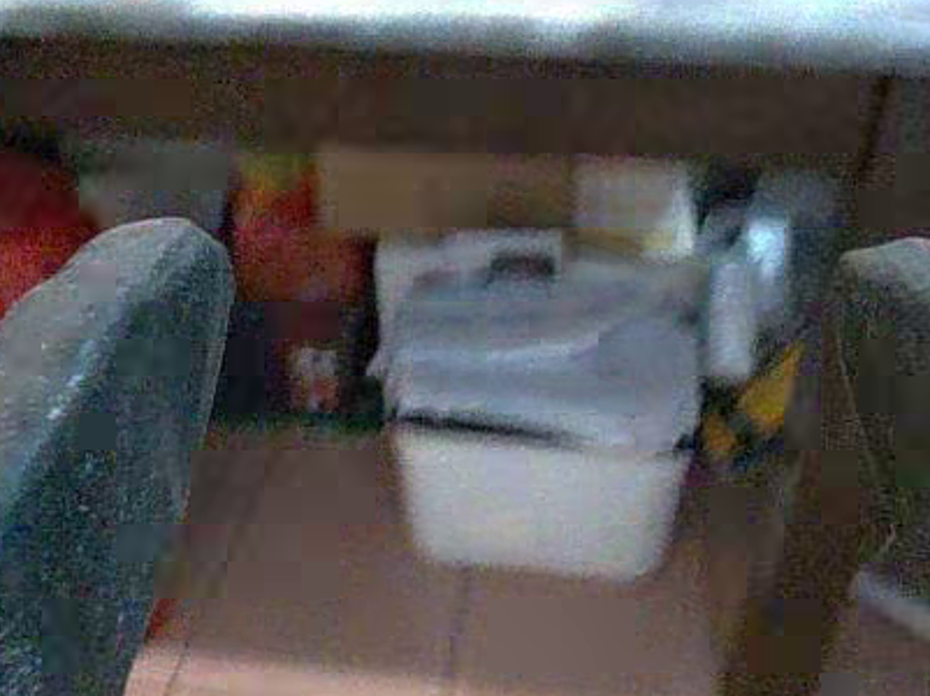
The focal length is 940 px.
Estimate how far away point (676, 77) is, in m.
0.52
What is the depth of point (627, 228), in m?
1.13
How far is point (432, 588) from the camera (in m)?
1.05
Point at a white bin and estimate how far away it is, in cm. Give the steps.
Location: (490, 497)
Edge pixels: (405, 491), (673, 518)
Size in the image = sqrt((673 - 405)**2 + (518 - 491)**2) = 269 px
Physical size ~ 28.8 cm
Depth = focal length * physical size / size in the image = 940 * 28.8 / 269 = 100.6 cm
